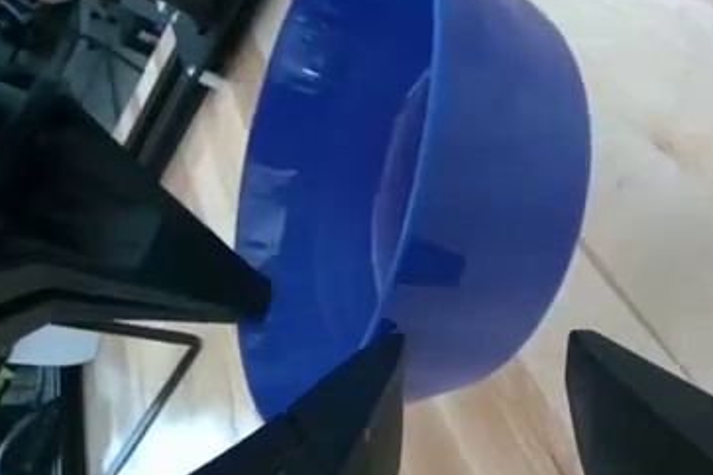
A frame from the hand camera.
1. How far is the blue bowl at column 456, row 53 from where the picture was taken in inches?
Close to 4.3 in.
2. In gripper terms, how much left/right and up/down until the tool tip points at the blue bowl in inches?
Go 0.2 in to the left and 2.0 in up.
